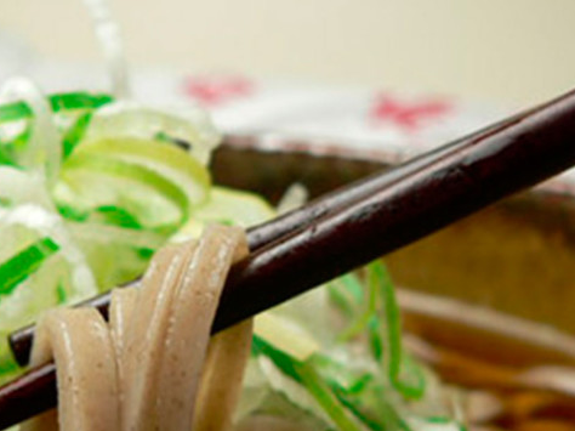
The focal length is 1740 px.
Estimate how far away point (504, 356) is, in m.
0.359
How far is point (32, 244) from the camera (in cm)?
27.9
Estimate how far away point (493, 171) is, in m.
0.229
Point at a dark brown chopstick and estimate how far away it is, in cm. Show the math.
Position in the image: (309, 211)
Edge pixels: (13, 347), (547, 105)
Apparent size = √((547 - 13)² + (347 - 105)²) = 586 px
Real size ≈ 8.5 cm
Depth = focal length × real size / apparent size = 1740 × 8.5 / 586 = 25.2 cm
